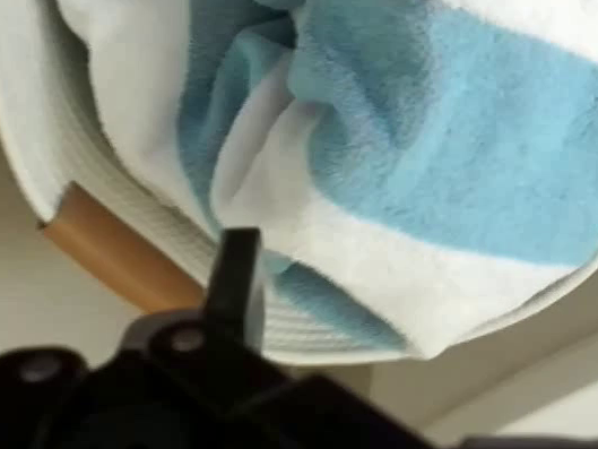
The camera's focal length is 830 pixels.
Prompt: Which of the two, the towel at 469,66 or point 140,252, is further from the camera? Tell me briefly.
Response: The more distant is point 140,252.

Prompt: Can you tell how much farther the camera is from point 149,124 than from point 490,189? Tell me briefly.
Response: I'd say 106 mm.

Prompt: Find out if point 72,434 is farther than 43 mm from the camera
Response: Yes.

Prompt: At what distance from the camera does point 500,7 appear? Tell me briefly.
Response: Around 315 mm.

